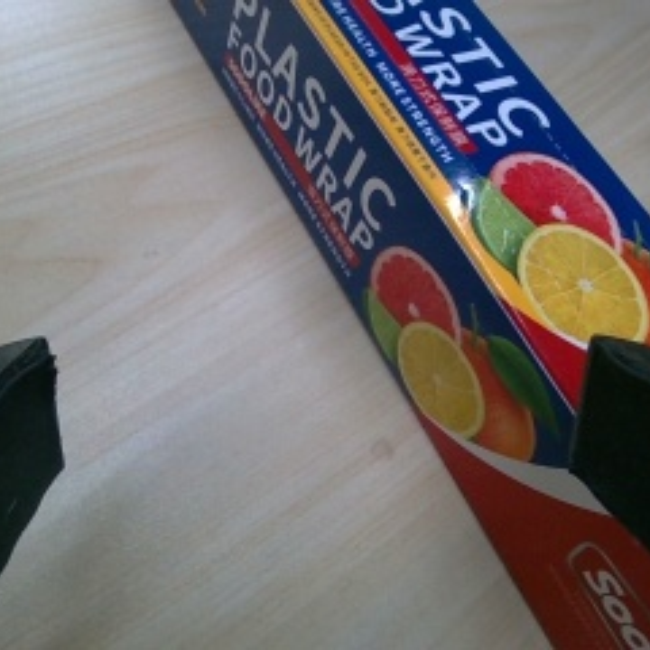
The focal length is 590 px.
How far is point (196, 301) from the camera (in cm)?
16.2
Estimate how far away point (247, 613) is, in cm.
13.1
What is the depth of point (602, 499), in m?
0.09
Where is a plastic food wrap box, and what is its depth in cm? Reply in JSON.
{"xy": [499, 253], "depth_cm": 12.5}
